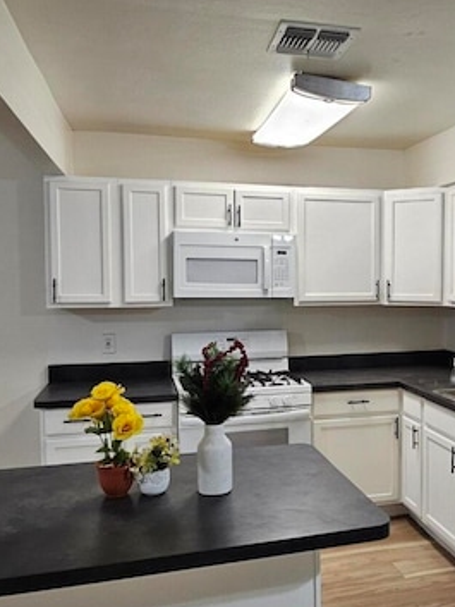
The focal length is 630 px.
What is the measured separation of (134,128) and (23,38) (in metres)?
1.50

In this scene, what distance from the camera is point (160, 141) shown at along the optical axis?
422 cm

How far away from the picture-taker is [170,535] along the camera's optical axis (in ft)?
5.52

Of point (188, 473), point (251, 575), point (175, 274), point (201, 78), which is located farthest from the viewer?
point (175, 274)

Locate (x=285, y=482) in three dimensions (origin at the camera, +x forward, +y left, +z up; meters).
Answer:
(2.03, -0.20, -0.57)

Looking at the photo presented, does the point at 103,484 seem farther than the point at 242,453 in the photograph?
No

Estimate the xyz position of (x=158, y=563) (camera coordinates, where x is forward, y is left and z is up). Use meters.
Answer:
(1.56, 0.15, -0.61)

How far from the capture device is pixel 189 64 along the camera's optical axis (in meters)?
2.78

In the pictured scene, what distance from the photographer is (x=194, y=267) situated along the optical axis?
3834mm

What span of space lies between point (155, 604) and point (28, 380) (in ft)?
8.56

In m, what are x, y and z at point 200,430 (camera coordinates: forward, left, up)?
(3.64, 0.13, -0.71)

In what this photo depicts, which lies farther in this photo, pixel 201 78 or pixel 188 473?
pixel 201 78

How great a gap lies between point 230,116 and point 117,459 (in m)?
2.26

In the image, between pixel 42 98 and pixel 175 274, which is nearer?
pixel 42 98

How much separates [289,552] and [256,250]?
2460 millimetres

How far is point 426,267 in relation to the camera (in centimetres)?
390

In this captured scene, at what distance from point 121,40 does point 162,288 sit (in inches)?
64.0

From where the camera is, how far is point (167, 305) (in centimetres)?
392

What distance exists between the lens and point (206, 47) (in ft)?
8.43

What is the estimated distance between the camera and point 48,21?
94.1 inches

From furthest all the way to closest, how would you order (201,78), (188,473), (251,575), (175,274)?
1. (175,274)
2. (201,78)
3. (188,473)
4. (251,575)

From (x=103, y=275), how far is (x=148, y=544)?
7.84 ft

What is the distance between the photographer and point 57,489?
208 cm
